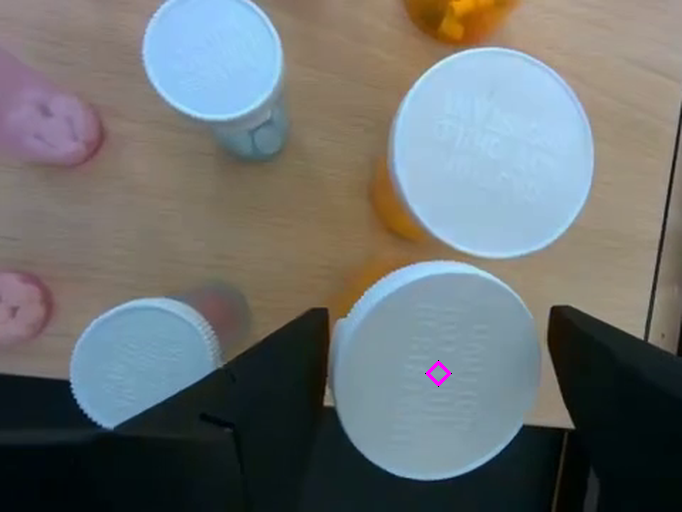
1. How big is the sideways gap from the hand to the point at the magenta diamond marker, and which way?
Left by 0.4 centimeters.
